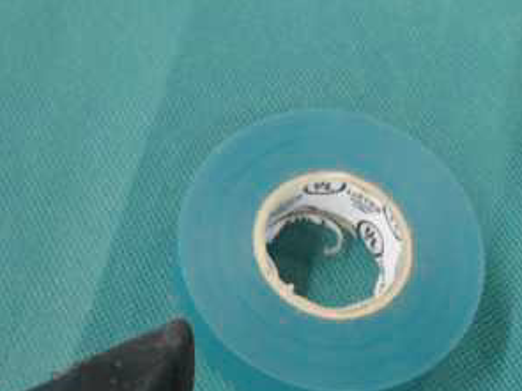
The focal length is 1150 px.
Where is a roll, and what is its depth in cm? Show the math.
Pixel: (347, 172)
Endpoints: (177, 261), (483, 261)
Size in pixels = 483 - 177 = 306 px
Actual size: about 7.1 cm
Depth = focal length * actual size / size in pixels = 1150 * 7.1 / 306 = 26.7 cm
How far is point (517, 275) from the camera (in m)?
0.285
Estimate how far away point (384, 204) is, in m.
0.267
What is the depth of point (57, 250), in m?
0.272
